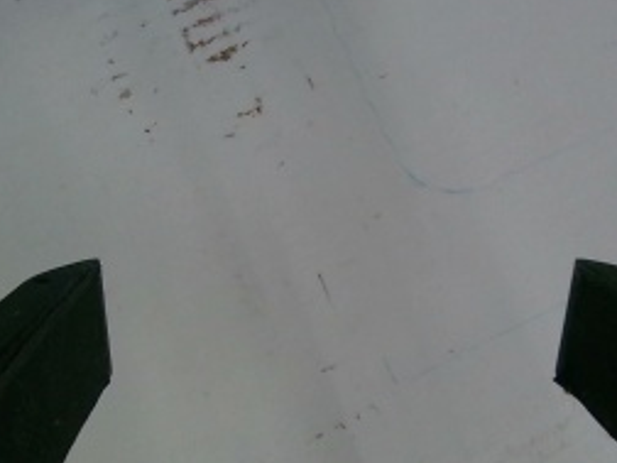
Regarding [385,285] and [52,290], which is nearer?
[52,290]

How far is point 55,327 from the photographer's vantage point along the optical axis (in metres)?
0.07

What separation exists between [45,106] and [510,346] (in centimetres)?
26.2

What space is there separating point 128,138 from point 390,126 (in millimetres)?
135

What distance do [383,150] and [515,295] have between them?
100mm

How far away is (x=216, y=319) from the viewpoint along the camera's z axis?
253 millimetres

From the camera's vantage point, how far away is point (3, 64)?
26.4 centimetres

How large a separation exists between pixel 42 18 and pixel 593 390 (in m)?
0.29

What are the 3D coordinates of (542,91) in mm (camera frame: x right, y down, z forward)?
(127, -76, 299)

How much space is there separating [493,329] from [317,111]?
0.14 meters

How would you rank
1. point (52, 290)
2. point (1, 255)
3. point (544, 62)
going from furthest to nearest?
point (544, 62) > point (1, 255) > point (52, 290)

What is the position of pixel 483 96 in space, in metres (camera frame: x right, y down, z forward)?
(0.094, -0.072, 0.294)

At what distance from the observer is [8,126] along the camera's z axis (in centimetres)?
25.9

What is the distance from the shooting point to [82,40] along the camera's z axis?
272 mm

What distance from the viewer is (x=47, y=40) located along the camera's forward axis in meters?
0.27

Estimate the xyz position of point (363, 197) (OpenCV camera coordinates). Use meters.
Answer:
(0.028, -0.017, 0.274)

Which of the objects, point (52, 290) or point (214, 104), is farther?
point (214, 104)

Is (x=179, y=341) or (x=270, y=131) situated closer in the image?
(x=179, y=341)

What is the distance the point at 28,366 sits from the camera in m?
0.07

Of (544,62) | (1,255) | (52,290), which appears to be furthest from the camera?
(544,62)

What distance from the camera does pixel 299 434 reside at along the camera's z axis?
9.75 inches

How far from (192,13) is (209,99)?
4.9 centimetres

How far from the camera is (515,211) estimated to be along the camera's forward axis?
0.28m
